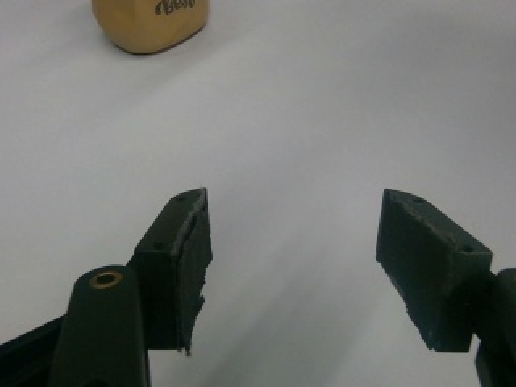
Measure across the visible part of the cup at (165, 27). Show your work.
Real size ≈ 7.4 cm
Edges: (100, 27), (203, 27)
Apparent size = 203 - 100 = 103 px
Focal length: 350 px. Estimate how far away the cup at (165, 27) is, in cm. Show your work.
Distance = focal length × real size / apparent size = 350 × 7.4 / 103 = 25.1 cm
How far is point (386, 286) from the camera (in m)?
0.17
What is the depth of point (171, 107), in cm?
23.4
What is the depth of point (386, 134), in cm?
22.7
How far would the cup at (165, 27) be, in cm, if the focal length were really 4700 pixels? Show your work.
Distance = focal length × real size / apparent size = 4700 × 7.4 / 103 = 337.7 cm
